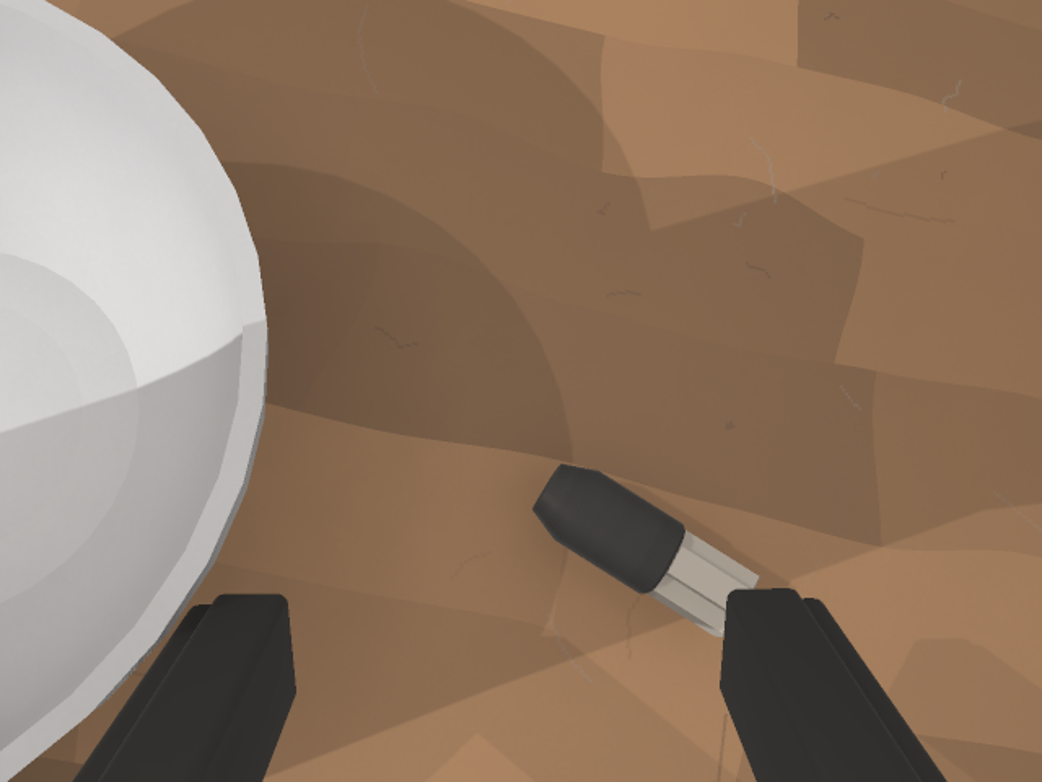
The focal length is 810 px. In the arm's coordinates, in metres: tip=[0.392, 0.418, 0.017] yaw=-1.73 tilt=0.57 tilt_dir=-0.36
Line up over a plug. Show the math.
Plug: at (640, 544)
Spot straight below the gripper: (482, 634)
Offset right in the image ≈ 0.025 m
Offset up in the image ≈ 0.014 m
Image right, in the arm's axes = (cos(yaw), sin(yaw)) = (cos(-1.73), sin(-1.73)) = (-0.159, -0.987)
Image up, in the arm's axes = (-sin(yaw), cos(yaw)) = (0.987, -0.159)
Move = offset right · image right + offset up · image up = 0.025 · (-0.159, -0.987) + 0.014 · (0.987, -0.159) = (0.010, -0.027) m
Goal = tip + move = (0.392, 0.418) + (0.010, -0.027) = (0.402, 0.391) m
Distance to move = √(0.010² + (-0.027)²) = 0.029 m
Lined up to begin with (within 0.02 m)? 0.029 ≥ 0.02, so no
